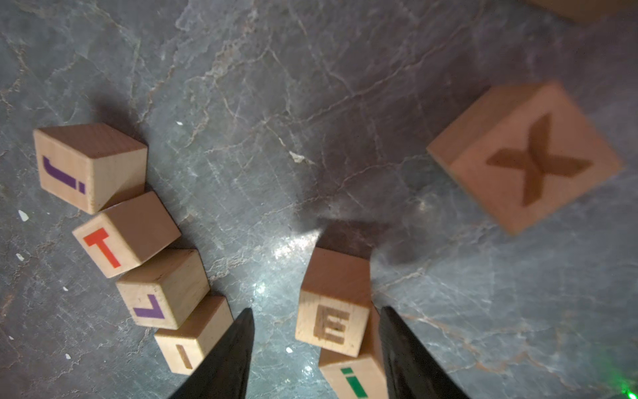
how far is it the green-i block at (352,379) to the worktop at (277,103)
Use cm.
Approximately 12.6 cm.
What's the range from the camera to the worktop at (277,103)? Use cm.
I'd say 9.9 cm.
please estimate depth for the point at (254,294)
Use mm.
The camera is 141 mm from the point at (254,294).
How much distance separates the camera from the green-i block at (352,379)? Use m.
0.107 m from the camera.
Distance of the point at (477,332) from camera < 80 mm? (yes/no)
no
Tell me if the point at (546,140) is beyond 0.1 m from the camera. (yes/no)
no
